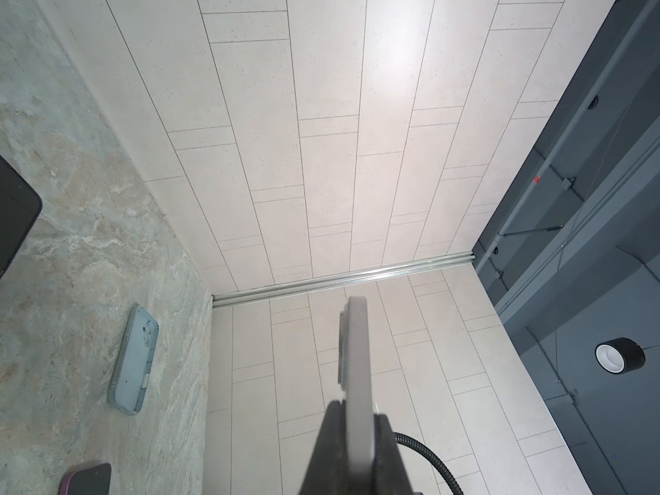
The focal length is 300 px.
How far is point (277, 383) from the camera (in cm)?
86.4
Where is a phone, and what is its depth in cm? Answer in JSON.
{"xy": [126, 396], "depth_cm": 44.3}
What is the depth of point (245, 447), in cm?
77.3
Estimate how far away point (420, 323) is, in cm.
96.8
